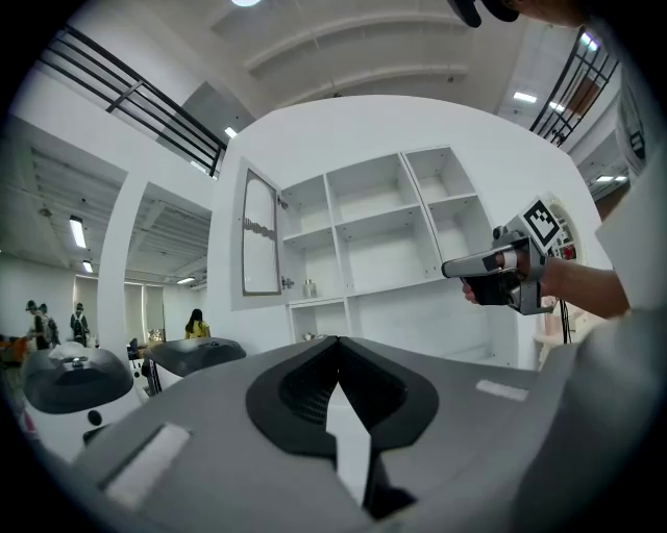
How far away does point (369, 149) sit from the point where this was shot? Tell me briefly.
96.2 cm.
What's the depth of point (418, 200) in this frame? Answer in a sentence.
Point (418, 200) sits about 59.9 cm away.
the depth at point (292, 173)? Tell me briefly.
Maybe 111.5 cm.
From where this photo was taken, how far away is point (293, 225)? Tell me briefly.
Maybe 90.3 cm.
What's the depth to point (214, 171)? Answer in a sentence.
It's about 154.0 cm away.
